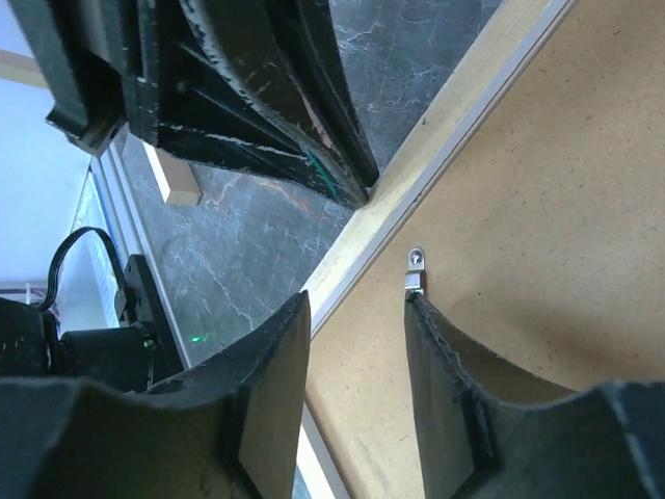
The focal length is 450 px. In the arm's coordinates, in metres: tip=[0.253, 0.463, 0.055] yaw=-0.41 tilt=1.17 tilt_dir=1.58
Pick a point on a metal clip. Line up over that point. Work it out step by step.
Metal clip: pixel (414, 281)
Going straight down, the gripper lands at: (416, 301)
Error right in the image ~ 0.001 m
Error up in the image ~ 0.007 m
Image right, in the arm's axes = (cos(yaw), sin(yaw)) = (cos(-0.41), sin(-0.41)) = (0.917, -0.399)
Image up, in the arm's axes = (-sin(yaw), cos(yaw)) = (0.399, 0.917)
Move = error right * image right + error up * image up = 0.001 * (0.917, -0.399) + 0.007 * (0.399, 0.917) = (0.004, 0.006) m
New position = tip + move = (0.253, 0.463) + (0.004, 0.006) = (0.257, 0.469) m
Length of the move = sqrt(0.004**2 + 0.006**2) = 0.007 m
Already lined up (within 0.02 m)? 0.007 < 0.02, so yes
